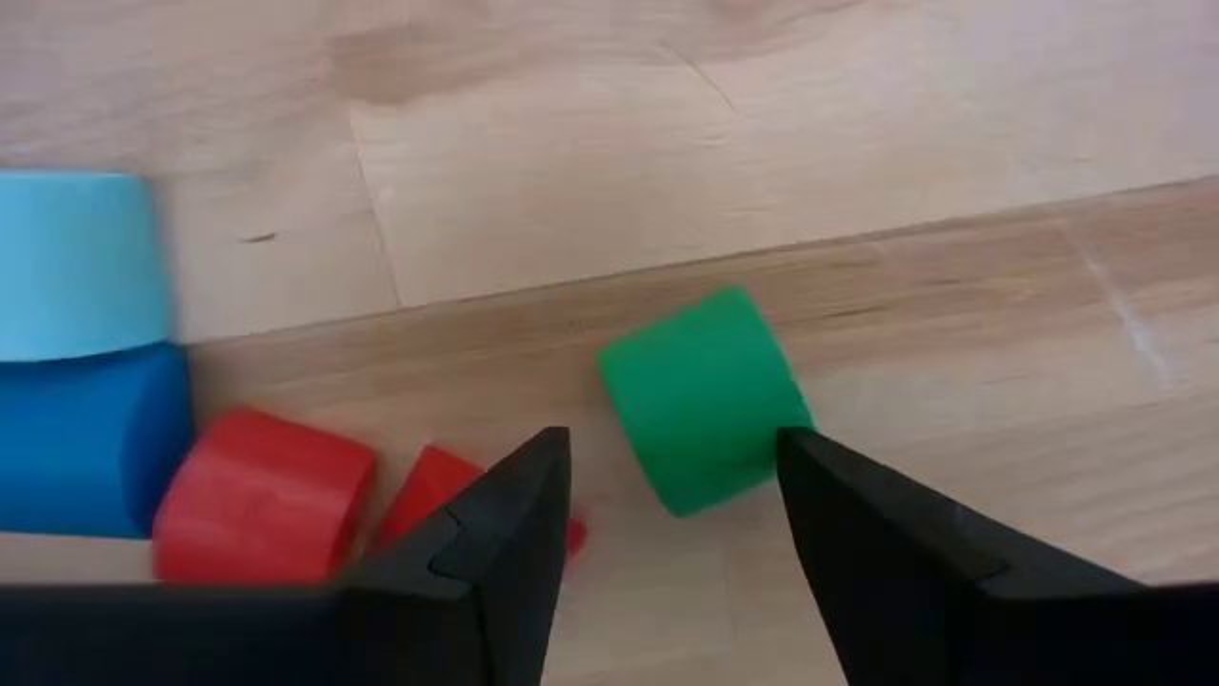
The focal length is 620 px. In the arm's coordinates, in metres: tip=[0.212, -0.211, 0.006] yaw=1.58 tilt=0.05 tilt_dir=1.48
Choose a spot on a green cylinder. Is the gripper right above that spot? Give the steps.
Green cylinder: pixel (703, 399)
Spot straight below the gripper: (671, 456)
Gap right in the picture ≈ 0.005 m
Gap up in the picture ≈ 0.011 m
Picture right, in the arm's axes = (cos(yaw), sin(yaw)) = (cos(1.58), sin(1.58)) = (-0.009, 1.000)
Picture up, in the arm's axes = (-sin(yaw), cos(yaw)) = (-1.000, -0.009)
Move = gap right × picture right + gap up × picture up = 0.005 × (-0.009, 1.000) + 0.011 × (-1.000, -0.009) = (-0.011, 0.005) m
Target = tip + move = (0.212, -0.211) + (-0.011, 0.005) = (0.201, -0.206) m
Length of the move = √((-0.011)² + 0.005²) = 0.012 m
Lined up (within 0.02 m)? 0.012 < 0.02, so yes
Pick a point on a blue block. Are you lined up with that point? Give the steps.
Blue block: pixel (86, 437)
Spot straight below the gripper: (671, 456)
Gap right in the picture ≈ -0.098 m
Gap up in the picture ≈ 0.008 m
Picture right, in the arm's axes = (cos(yaw), sin(yaw)) = (cos(1.58), sin(1.58)) = (-0.009, 1.000)
Picture up, in the arm's axes = (-sin(yaw), cos(yaw)) = (-1.000, -0.009)
Move = gap right × picture right + gap up × picture up = -0.098 × (-0.009, 1.000) + 0.008 × (-1.000, -0.009) = (-0.007, -0.098) m
Target = tip + move = (0.212, -0.211) + (-0.007, -0.098) = (0.205, -0.309) m
Length of the move = √((-0.007)² + (-0.098)²) = 0.098 m
Lined up (within 0.02 m)? 0.098 ≥ 0.02, so no
